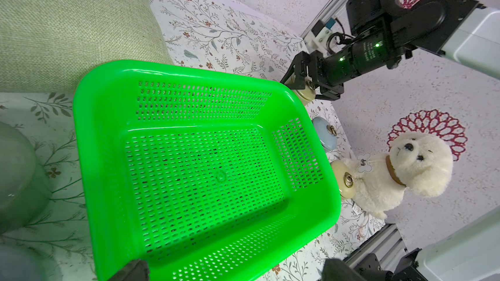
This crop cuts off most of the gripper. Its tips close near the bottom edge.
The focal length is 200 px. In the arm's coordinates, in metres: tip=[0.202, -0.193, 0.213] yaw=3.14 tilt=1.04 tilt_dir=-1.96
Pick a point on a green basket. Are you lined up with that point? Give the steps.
Green basket: pixel (210, 186)
Going straight down, the gripper lands at: (158, 265)
Error right in the picture ≈ 0.064 m
Error up in the picture ≈ 0.109 m
Picture right, in the arm's axes = (cos(yaw), sin(yaw)) = (cos(3.14), sin(3.14)) = (-1.000, 0.002)
Picture up, in the arm's axes = (-sin(yaw), cos(yaw)) = (-0.002, -1.000)
Move = error right × picture right + error up × picture up = 0.064 × (-1.000, 0.002) + 0.109 × (-0.002, -1.000) = (-0.064, -0.109) m
Goal = tip + move = (0.202, -0.193) + (-0.064, -0.109) = (0.138, -0.302) m
Length of the move = √((-0.064)² + (-0.109)²) = 0.126 m
Lined up (within 0.02 m)? 0.126 ≥ 0.02, so no
